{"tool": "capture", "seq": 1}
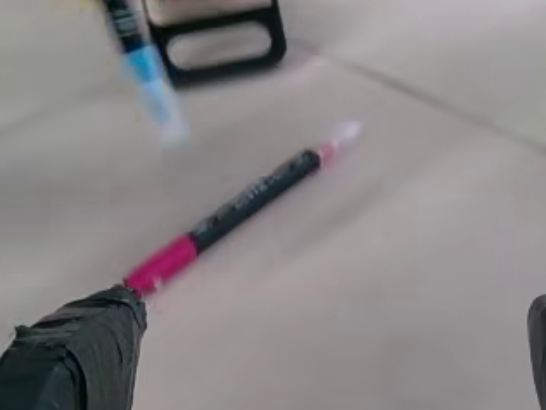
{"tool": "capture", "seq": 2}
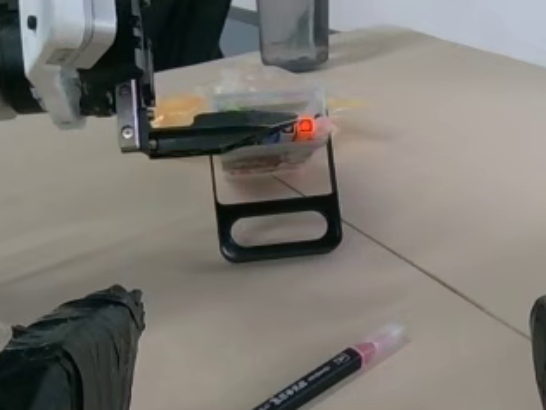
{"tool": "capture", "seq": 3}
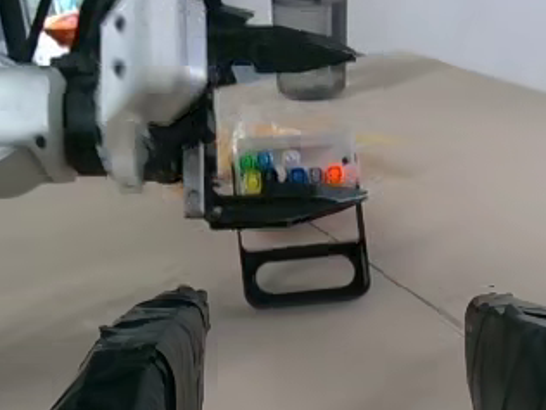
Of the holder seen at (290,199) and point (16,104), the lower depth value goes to point (16,104).
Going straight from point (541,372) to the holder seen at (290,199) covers 28.7 cm.
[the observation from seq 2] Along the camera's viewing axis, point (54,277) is 40.7 cm out.
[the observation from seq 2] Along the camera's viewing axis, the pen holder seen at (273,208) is 40.5 cm out.
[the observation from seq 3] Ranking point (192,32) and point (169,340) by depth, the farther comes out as point (192,32).
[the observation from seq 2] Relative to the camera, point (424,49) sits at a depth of 79.8 cm.
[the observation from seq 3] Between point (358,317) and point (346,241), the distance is 5.8 cm.
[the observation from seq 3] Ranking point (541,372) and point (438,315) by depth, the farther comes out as point (438,315).
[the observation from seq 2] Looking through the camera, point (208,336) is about 34.8 cm away.
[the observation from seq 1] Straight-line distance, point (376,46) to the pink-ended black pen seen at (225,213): 17.8 cm.
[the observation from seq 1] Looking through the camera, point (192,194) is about 30.7 cm away.
